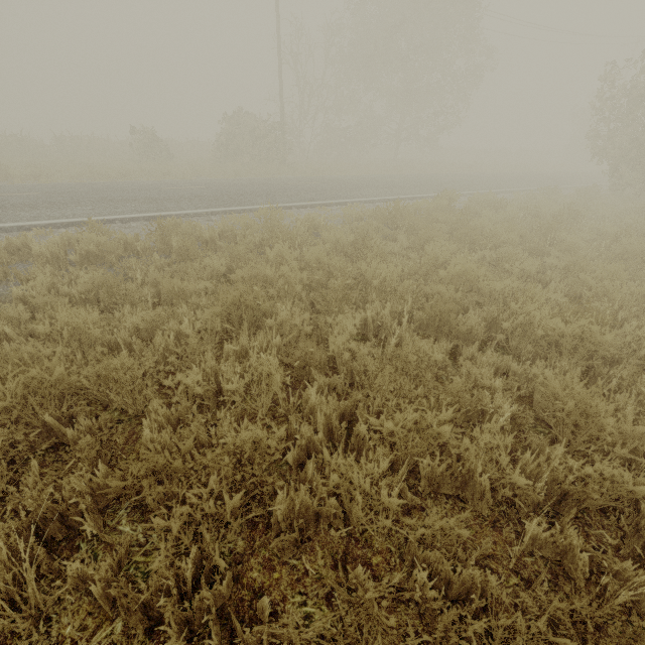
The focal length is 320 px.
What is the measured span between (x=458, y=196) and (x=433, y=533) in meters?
10.7

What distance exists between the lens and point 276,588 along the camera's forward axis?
1.89 m

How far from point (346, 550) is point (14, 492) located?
7.25ft

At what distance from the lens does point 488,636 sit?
5.69 ft

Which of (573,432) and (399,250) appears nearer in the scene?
(573,432)

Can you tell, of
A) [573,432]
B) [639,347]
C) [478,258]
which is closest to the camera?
[573,432]

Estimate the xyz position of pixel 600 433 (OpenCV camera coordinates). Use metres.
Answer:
(2.03, 0.81, 2.35)

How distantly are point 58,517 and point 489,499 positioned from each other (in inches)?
110

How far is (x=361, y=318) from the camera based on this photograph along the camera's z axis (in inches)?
168

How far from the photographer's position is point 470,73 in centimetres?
2416

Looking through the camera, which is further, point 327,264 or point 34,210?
point 34,210

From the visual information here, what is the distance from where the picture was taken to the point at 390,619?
1246mm

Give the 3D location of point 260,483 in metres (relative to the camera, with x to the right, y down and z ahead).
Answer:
(-0.47, 1.22, 2.45)

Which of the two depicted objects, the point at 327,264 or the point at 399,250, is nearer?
the point at 327,264

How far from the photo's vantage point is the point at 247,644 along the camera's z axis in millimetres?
1620

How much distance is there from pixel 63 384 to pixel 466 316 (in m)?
4.21

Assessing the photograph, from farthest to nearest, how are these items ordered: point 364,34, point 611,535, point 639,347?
point 364,34
point 639,347
point 611,535

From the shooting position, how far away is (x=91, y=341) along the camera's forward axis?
357 cm

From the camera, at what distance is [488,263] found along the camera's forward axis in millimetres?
6590

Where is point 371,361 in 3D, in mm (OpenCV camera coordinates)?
(434, 344, 2861)

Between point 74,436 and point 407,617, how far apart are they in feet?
8.74

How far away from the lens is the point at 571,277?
559 cm
